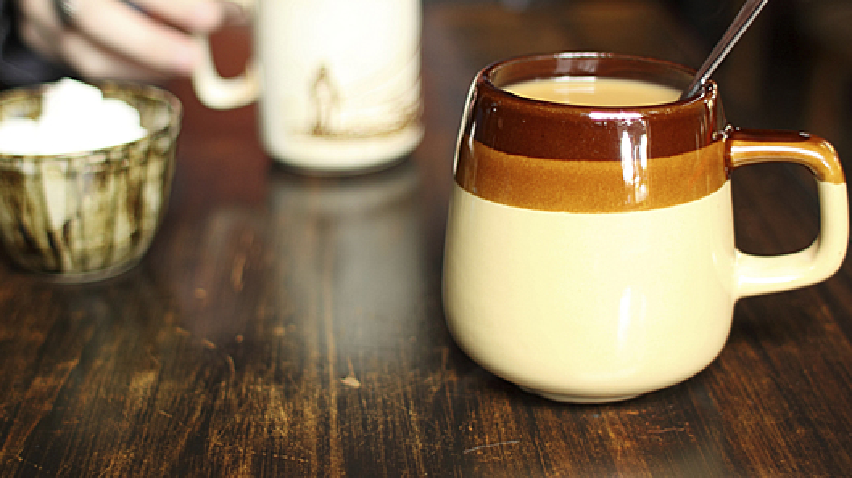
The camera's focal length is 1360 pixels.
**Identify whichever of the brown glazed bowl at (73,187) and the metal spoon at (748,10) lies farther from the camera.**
the brown glazed bowl

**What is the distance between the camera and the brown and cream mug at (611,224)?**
approx. 41.9 centimeters

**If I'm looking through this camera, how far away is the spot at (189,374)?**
approx. 47.2 centimeters

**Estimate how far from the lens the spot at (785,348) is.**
approx. 47.6 centimeters

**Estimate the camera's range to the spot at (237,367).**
approx. 47.6 centimeters

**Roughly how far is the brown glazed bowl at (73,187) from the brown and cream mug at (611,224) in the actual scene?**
approx. 21.2 centimeters

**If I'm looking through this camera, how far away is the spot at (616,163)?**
approx. 41.6 centimeters

